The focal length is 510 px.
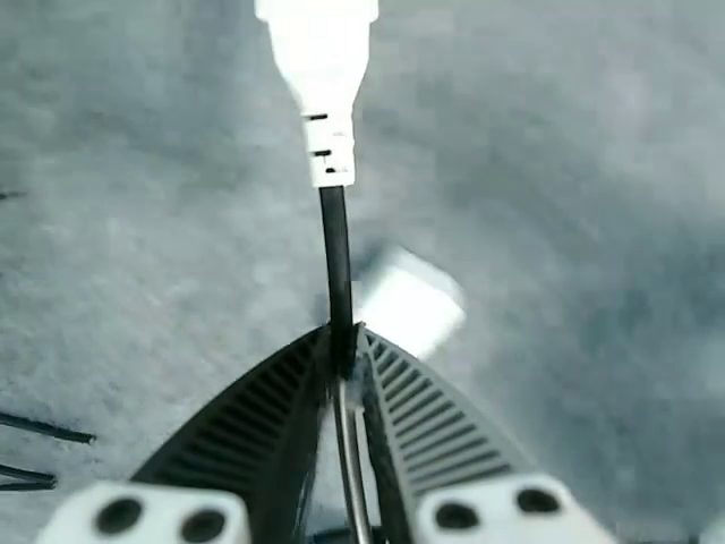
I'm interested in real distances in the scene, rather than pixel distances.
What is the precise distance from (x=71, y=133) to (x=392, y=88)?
13.0cm

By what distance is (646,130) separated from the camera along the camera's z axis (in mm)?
187

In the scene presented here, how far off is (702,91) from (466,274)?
106mm

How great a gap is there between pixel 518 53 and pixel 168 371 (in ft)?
0.665

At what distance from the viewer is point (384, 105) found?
192mm

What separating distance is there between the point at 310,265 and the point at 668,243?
0.467ft

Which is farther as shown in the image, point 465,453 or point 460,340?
point 460,340

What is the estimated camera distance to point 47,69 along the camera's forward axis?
20.0 cm

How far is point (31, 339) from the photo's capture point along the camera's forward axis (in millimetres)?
244

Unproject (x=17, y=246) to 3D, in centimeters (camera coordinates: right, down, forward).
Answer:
(-15.2, -1.0, 22.7)

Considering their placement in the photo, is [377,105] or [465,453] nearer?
[465,453]

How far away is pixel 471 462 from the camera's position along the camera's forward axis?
0.085m

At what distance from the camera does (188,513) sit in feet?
0.242

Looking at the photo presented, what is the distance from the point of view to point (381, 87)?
0.624 feet

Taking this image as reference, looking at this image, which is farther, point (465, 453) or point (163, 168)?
point (163, 168)

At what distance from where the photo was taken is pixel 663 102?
7.21 inches

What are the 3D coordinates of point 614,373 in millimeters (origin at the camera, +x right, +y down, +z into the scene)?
(109, 45, 222)
